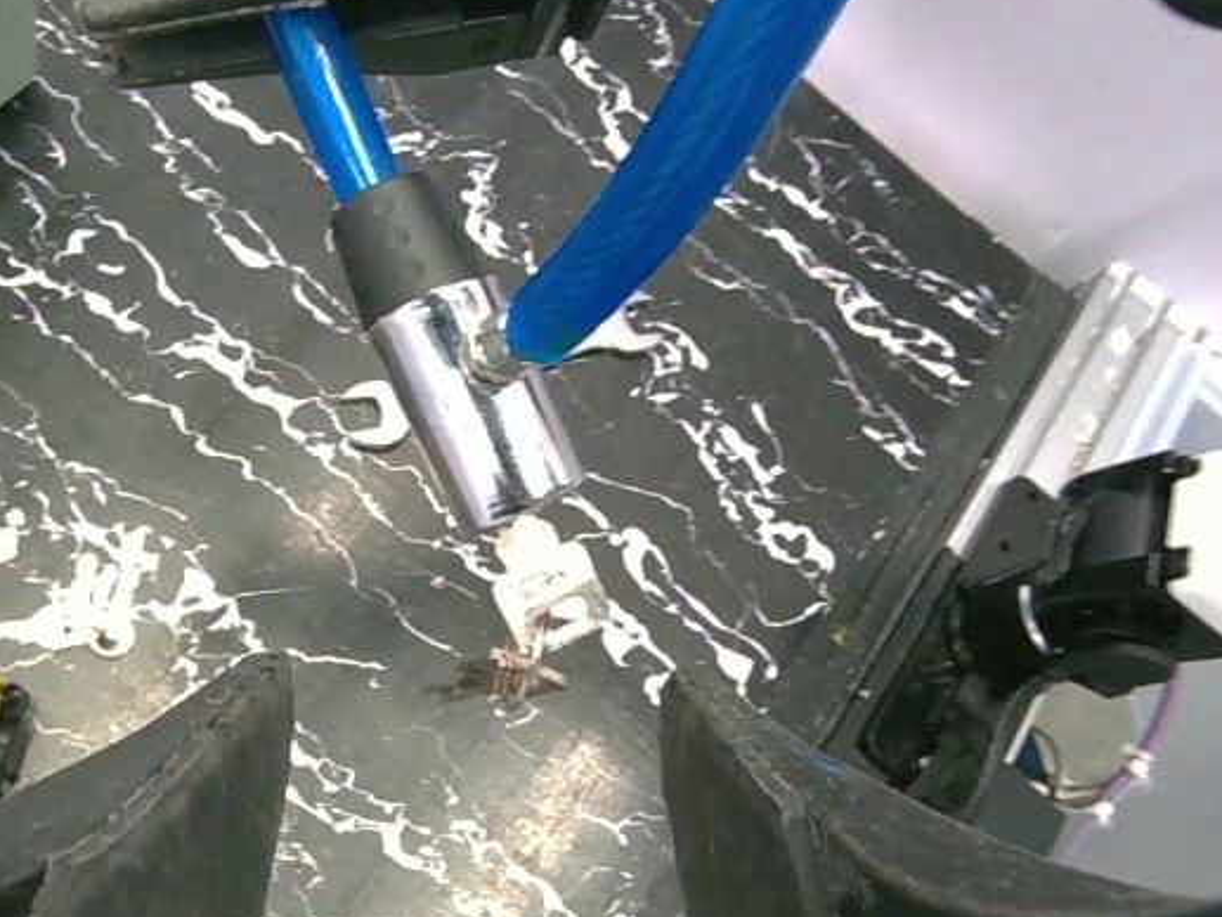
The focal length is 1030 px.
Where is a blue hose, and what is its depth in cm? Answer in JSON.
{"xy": [724, 90], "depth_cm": 11.1}
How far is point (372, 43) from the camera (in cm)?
18.9
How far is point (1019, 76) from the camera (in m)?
0.596
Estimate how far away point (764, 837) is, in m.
0.093
